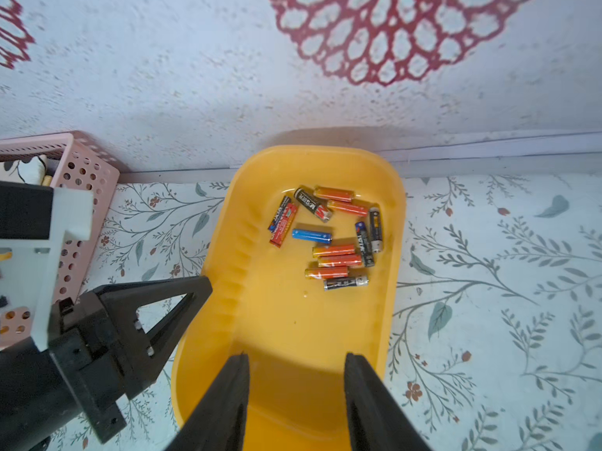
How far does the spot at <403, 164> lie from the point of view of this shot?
I'd estimate 0.288m.

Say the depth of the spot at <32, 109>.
Somewhere near 0.317m.

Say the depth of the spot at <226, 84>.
I'd say 0.250m.

